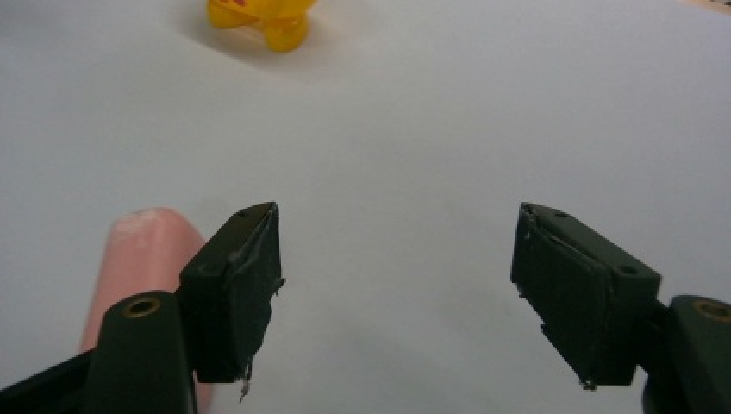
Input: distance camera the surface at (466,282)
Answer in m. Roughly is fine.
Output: 0.19m
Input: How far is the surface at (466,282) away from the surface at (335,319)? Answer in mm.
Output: 68mm
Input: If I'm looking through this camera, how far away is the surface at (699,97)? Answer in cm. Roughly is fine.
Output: 25cm
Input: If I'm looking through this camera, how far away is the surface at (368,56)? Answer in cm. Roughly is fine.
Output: 28cm
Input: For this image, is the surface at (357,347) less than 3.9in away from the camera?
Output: no
